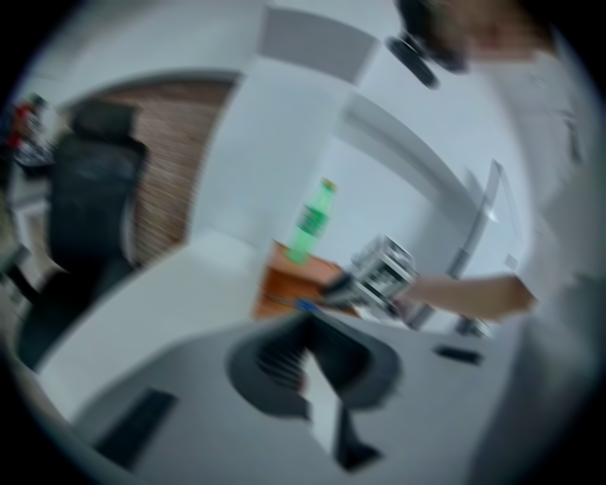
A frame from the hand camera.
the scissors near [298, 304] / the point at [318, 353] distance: 25.1 cm
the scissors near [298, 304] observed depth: 33.1 cm
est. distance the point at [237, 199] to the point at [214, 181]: 11.3 cm
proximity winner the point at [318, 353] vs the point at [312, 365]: the point at [318, 353]
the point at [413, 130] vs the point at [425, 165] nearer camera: the point at [413, 130]
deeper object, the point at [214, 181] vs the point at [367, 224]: the point at [367, 224]
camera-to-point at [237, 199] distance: 47.4 cm
